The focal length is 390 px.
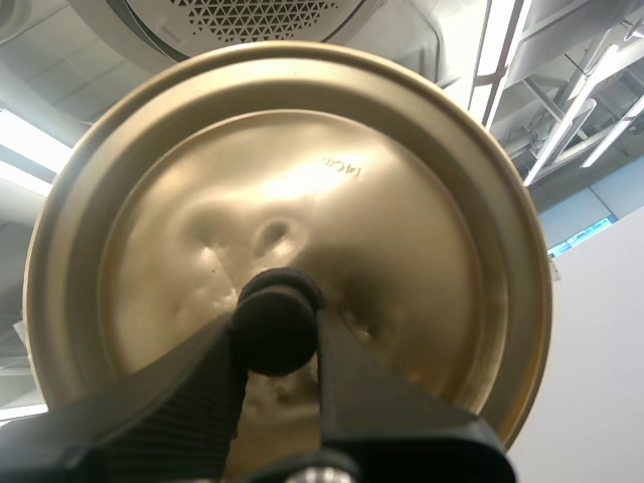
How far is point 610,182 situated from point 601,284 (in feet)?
10.067

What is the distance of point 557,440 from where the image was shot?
0.462 meters

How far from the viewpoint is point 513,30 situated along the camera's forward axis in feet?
3.066

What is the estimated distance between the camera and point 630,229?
1.395ft

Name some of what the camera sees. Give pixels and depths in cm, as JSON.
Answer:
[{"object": "gold lid", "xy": [292, 243], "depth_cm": 15.6}]

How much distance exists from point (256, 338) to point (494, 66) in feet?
3.881

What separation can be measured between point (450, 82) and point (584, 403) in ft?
3.371

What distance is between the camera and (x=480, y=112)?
51.84 inches

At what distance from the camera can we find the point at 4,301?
4.614ft

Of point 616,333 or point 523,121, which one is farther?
point 523,121

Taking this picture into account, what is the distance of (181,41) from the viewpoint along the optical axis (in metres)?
0.618

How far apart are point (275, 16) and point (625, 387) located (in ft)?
2.150

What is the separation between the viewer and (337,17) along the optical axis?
579 millimetres

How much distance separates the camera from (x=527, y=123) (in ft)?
6.143

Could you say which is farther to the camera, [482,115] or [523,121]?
[523,121]

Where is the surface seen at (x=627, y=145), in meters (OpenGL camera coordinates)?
(2.150, 0.684, -2.792)

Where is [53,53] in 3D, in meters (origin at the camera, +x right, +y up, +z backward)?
(-0.620, 0.420, -0.872)

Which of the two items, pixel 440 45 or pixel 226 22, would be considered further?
pixel 440 45
